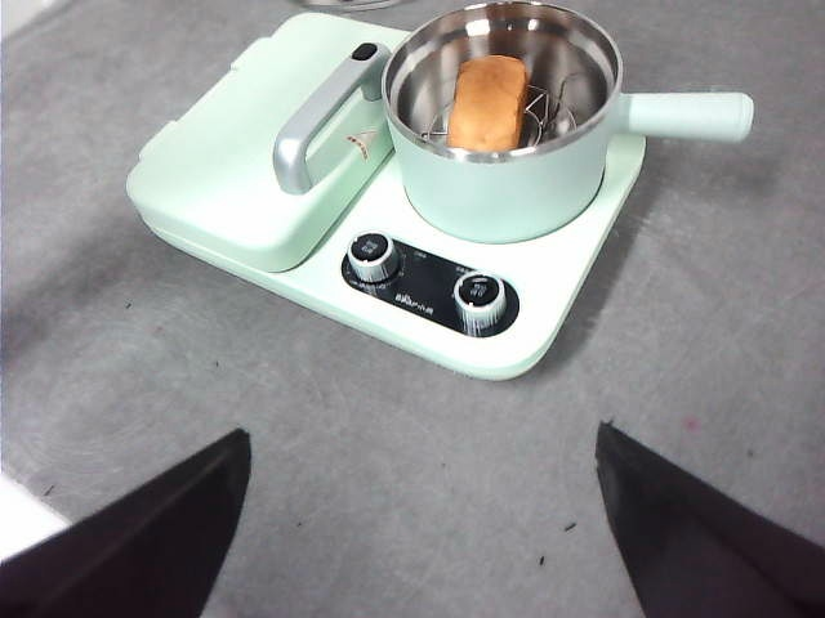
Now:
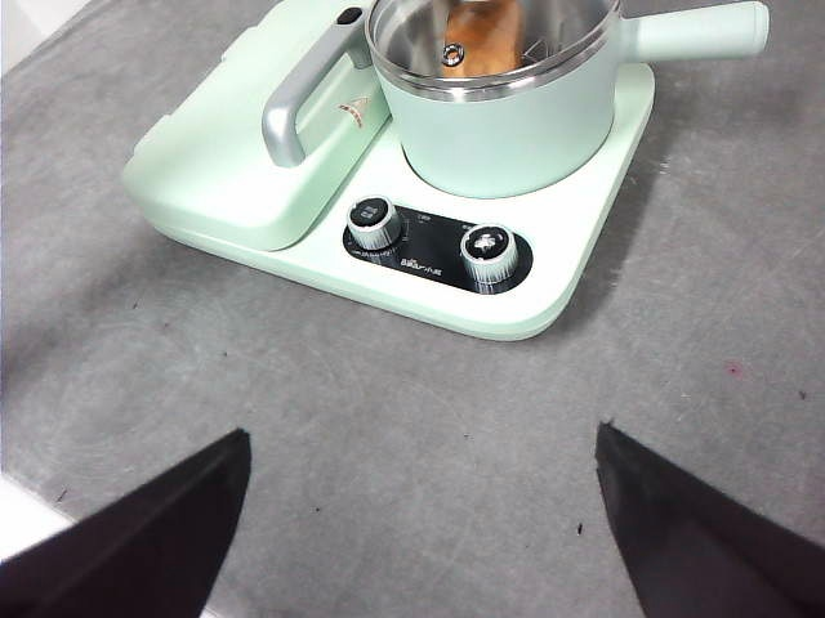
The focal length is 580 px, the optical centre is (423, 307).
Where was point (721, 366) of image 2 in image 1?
[679, 420]
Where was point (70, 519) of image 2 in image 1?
[58, 513]
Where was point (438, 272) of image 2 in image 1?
[430, 311]
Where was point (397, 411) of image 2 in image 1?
[380, 435]
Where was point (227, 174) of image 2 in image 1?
[234, 193]
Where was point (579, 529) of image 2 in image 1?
[541, 561]
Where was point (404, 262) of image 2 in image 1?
[398, 296]
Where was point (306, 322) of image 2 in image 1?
[297, 339]
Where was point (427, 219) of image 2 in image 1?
[423, 257]
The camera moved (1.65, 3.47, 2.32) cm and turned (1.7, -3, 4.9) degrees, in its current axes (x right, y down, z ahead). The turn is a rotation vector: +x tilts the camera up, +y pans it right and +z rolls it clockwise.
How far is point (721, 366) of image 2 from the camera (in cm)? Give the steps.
Same point in image 1: (679, 420)
Lens distortion: small
Corrected for the turn = (679, 420) rotated by (-1.7, 3, -4.9) degrees = (728, 417)
Parallax in y = 417 - 366 = 51 px
Pixels from centre = 417 - 307 = 110 px
Depth = (focal length * move down - pixels from centre * move ahead) / parallax = (580 * 3.47 - 110 * 2.32) / 51 = (2012.6 - 255.2) / 51 = 1757.4 / 51 = 34.5 cm
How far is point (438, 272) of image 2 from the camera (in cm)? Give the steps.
Same point in image 1: (430, 311)
Lens distortion: small
Corrected for the turn = (430, 311) rotated by (-1.7, 3, -4.9) degrees = (461, 326)
Parallax in y = 326 - 272 = 54 px
Pixels from centre = 326 - 307 = 19 px
Depth = (focal length * move down - pixels from centre * move ahead) / parallax = (580 * 3.47 - 19 * 2.32) / 54 = (2012.6 - 44.08) / 54 = 1968.52 / 54 = 36.5 cm
